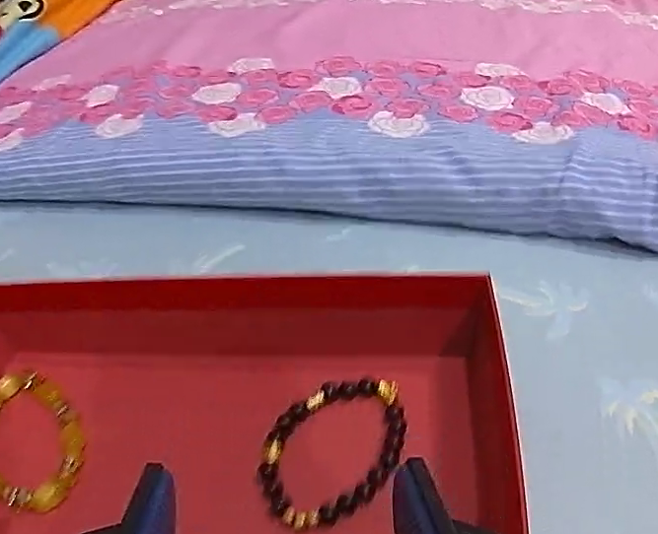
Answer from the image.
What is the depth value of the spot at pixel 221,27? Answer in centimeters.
Roughly 57.0 cm
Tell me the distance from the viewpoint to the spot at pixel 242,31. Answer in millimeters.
Roughly 555 mm
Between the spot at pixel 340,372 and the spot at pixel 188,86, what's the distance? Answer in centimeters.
Roughly 29.4 cm
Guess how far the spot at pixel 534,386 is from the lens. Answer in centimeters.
Roughly 25.5 cm
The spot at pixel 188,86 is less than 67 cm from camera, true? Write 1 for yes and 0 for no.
1
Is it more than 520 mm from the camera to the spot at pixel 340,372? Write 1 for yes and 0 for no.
0
